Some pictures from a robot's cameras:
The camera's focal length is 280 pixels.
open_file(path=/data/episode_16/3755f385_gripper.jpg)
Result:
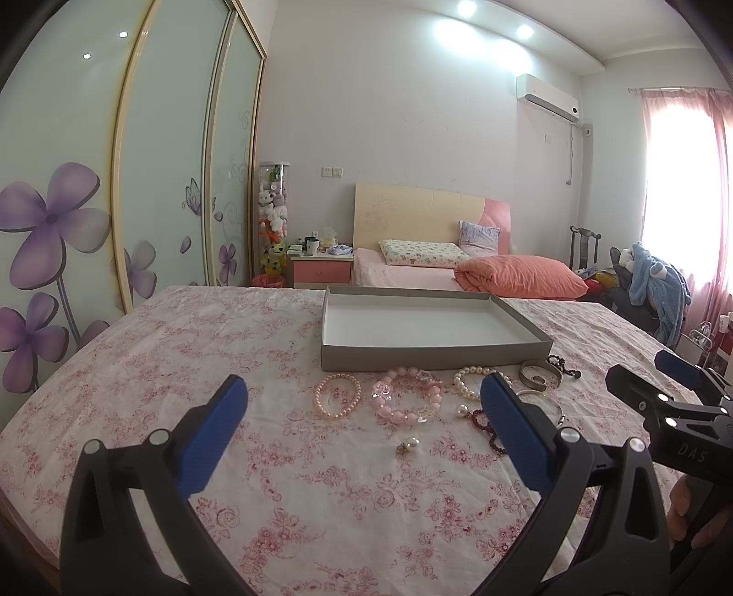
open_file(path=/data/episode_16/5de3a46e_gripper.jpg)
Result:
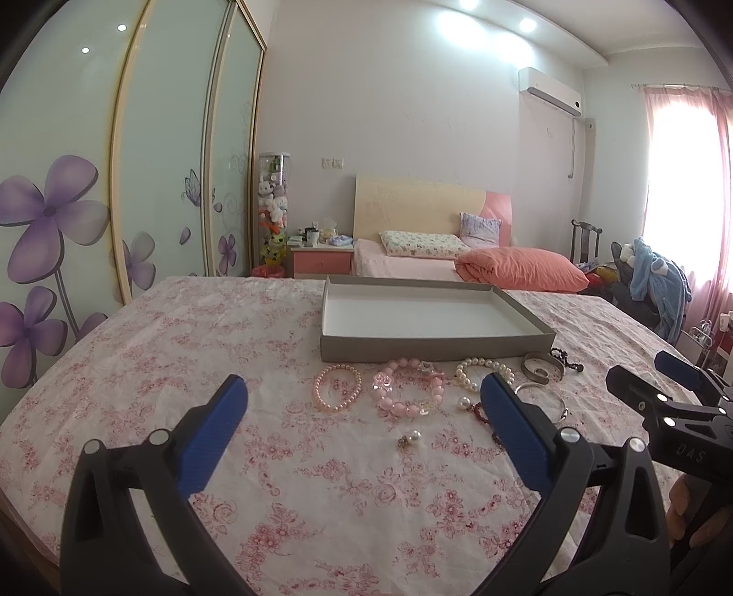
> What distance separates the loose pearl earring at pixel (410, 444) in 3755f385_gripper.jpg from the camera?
21.3 centimetres
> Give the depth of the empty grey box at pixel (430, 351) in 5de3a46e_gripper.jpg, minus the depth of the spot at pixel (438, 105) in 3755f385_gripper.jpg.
-169.3 centimetres
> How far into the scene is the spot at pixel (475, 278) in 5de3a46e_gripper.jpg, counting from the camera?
153.7 centimetres
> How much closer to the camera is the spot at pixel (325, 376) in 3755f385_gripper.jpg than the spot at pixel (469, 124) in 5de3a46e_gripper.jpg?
175.4 centimetres
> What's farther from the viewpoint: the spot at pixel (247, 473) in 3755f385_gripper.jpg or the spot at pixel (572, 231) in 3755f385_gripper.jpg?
the spot at pixel (572, 231) in 3755f385_gripper.jpg
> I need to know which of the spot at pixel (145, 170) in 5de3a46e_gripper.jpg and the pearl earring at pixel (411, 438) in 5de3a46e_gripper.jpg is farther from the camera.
the spot at pixel (145, 170) in 5de3a46e_gripper.jpg
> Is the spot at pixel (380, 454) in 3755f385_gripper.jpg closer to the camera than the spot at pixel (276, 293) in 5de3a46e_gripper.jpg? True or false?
true
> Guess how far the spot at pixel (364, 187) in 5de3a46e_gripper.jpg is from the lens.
215.8 centimetres
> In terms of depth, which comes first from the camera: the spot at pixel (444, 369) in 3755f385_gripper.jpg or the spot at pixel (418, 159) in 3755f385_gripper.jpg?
the spot at pixel (444, 369) in 3755f385_gripper.jpg
